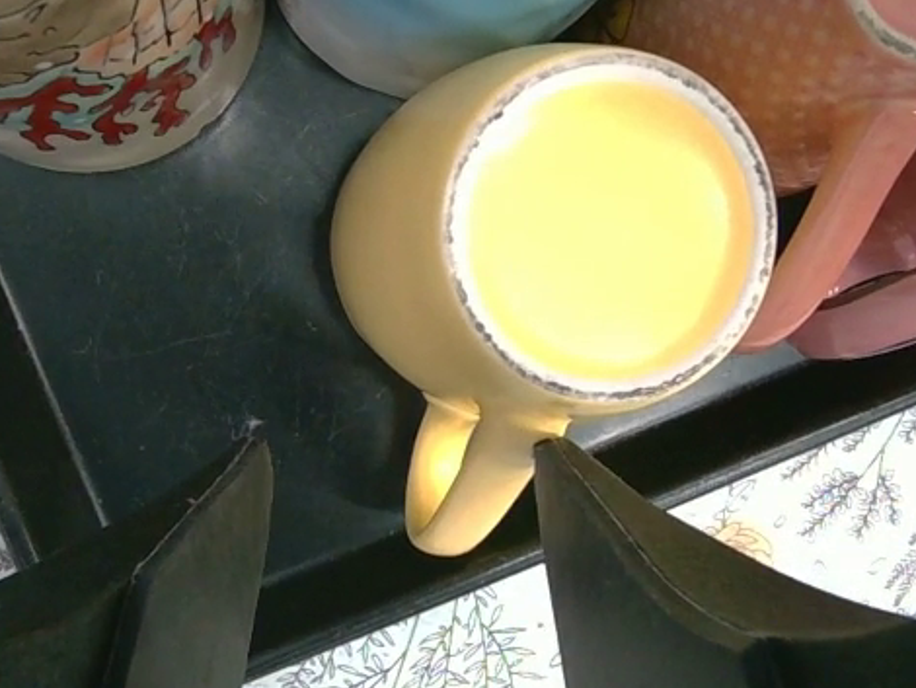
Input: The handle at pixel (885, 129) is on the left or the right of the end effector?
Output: right
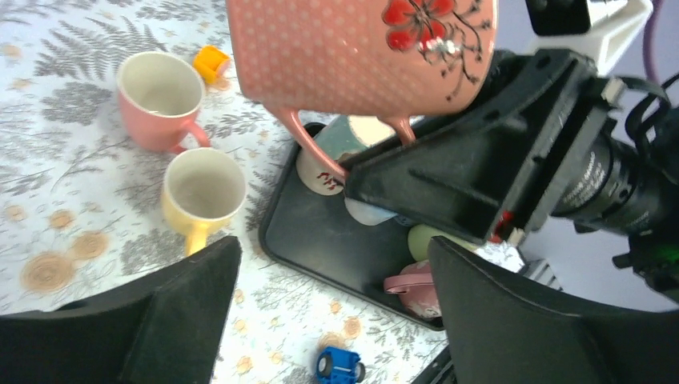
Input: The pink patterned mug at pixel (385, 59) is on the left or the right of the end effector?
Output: right
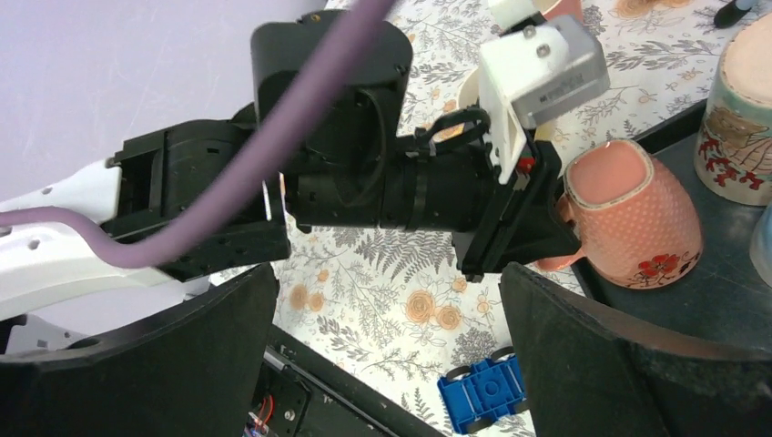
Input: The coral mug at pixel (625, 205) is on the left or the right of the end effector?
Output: right
